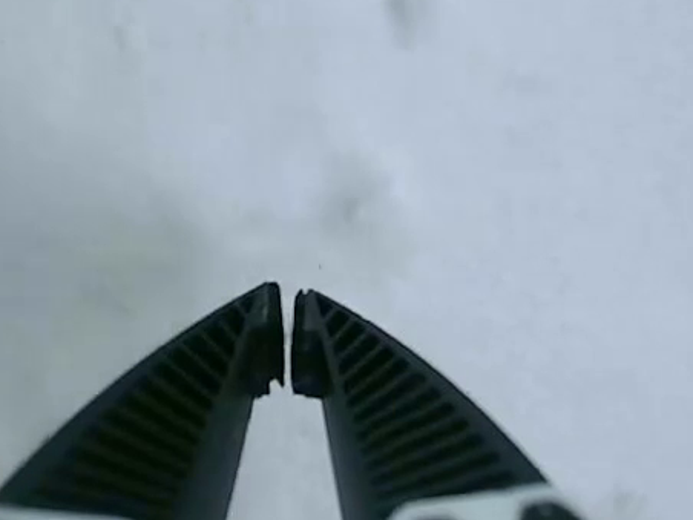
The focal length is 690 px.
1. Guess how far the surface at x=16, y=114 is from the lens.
15.8 centimetres
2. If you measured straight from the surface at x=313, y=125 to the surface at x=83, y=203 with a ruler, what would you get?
5.8 centimetres
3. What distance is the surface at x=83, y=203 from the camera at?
16.2 centimetres
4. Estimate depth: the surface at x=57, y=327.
16.5 centimetres
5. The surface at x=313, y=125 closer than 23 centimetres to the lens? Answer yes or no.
yes
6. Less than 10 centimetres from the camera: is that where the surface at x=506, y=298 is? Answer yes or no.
no
